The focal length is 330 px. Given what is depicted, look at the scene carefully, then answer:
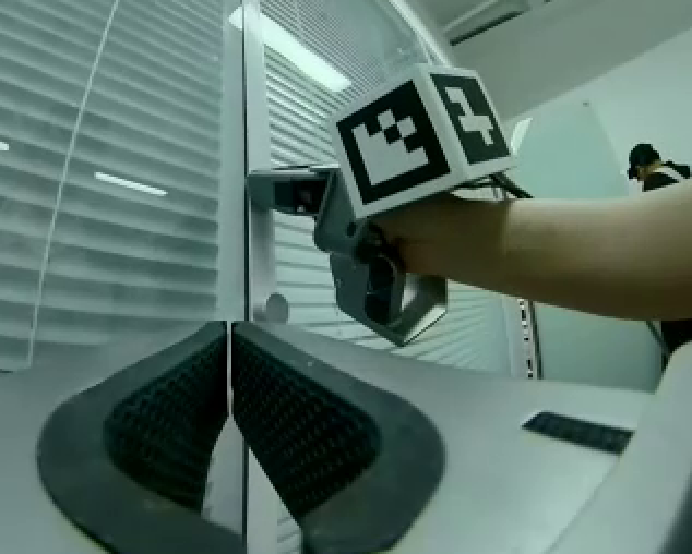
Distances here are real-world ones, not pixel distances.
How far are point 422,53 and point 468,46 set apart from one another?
2.476 m

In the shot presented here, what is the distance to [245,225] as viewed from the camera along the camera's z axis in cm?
29.5

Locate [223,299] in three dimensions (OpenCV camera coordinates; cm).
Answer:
(-10.9, 2.5, 29.6)

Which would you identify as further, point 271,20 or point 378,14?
point 378,14

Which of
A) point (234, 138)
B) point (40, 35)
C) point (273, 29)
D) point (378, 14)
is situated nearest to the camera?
point (40, 35)

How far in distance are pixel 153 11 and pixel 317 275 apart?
1.245 ft

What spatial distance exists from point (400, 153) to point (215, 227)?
0.204 meters

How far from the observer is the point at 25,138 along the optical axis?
148mm

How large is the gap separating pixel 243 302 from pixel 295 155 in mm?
228

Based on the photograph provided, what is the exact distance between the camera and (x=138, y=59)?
229 millimetres

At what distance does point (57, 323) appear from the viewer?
0.582ft

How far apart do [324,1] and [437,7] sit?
2.983 metres

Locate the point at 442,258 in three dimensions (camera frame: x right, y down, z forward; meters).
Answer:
(0.060, -0.010, 0.219)

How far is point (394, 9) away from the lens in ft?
4.001

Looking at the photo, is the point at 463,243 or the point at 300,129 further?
the point at 300,129

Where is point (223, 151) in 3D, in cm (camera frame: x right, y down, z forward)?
(-12.5, -13.0, 31.4)

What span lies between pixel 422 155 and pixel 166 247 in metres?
0.215

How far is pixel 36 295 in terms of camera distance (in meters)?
0.164

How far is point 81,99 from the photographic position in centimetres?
18.4

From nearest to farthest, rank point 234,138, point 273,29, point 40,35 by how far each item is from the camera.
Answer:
point 40,35 < point 234,138 < point 273,29

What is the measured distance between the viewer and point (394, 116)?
0.541 ft

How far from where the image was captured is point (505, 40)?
2.930 meters

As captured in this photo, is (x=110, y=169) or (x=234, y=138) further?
(x=234, y=138)
